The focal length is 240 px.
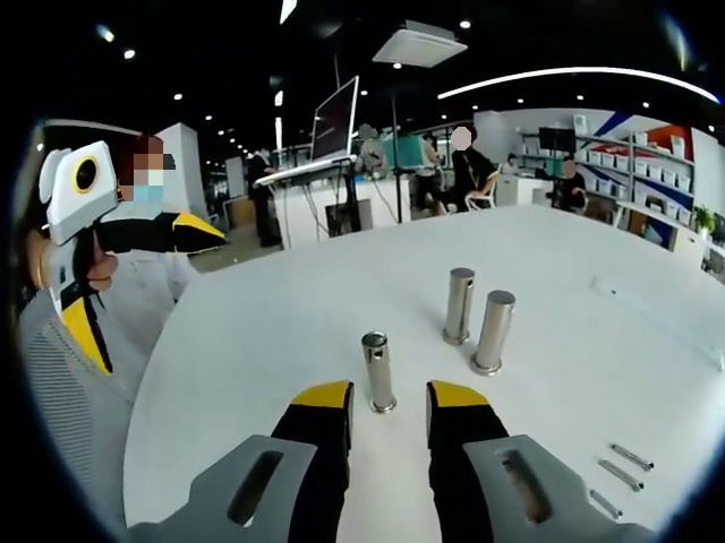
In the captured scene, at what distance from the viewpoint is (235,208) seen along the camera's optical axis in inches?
150.72

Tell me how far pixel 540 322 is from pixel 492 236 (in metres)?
0.291

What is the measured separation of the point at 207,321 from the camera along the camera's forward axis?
0.252m

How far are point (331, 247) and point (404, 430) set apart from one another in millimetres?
382

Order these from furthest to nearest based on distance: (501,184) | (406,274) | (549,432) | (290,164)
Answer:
(290,164) > (501,184) > (406,274) > (549,432)

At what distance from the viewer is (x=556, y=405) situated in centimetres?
11.6

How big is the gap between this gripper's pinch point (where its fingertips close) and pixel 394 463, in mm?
50

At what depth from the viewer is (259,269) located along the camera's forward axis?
393 mm

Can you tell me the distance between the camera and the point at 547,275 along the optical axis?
28.3cm

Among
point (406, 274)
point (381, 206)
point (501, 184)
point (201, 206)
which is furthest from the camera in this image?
point (201, 206)

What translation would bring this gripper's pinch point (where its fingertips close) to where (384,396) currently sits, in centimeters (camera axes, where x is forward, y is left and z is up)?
(0.9, -0.1, -1.2)

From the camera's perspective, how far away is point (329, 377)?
17.4 cm

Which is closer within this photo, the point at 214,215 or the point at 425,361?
the point at 425,361

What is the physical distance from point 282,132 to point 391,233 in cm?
491.6

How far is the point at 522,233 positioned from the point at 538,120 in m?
5.461

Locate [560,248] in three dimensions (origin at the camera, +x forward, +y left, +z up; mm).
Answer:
(371, -361, 55)

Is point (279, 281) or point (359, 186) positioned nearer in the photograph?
point (279, 281)

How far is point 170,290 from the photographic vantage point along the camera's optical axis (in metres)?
0.526

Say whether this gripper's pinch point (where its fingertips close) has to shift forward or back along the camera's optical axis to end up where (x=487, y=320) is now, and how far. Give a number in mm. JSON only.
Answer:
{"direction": "forward", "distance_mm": 21}

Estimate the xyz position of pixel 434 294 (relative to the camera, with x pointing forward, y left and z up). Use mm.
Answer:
(273, -67, -22)

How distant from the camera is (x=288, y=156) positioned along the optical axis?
4252 mm

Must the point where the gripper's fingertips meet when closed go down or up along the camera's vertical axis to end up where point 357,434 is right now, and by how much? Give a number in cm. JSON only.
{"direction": "down", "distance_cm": 3.9}

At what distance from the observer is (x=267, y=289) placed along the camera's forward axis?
1.061 feet

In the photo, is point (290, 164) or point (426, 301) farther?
point (290, 164)

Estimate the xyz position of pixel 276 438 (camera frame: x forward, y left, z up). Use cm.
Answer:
(6.0, 3.3, -5.3)

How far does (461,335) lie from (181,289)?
2.553 ft

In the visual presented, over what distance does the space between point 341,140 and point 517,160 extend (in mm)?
5322
